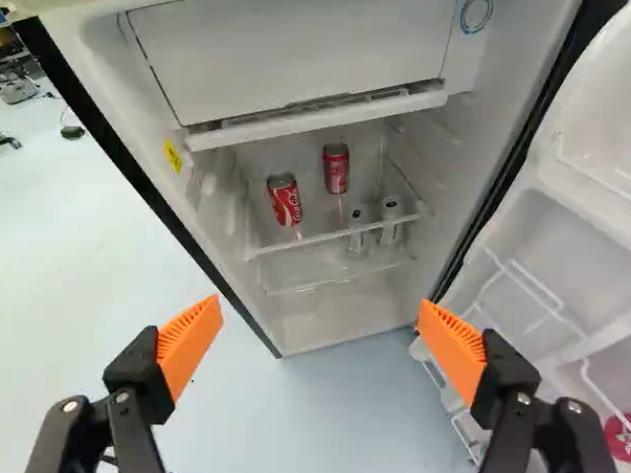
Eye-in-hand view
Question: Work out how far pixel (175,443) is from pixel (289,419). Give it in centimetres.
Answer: 29.9

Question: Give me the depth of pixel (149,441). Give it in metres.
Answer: 0.084

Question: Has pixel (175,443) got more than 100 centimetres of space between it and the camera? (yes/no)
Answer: No

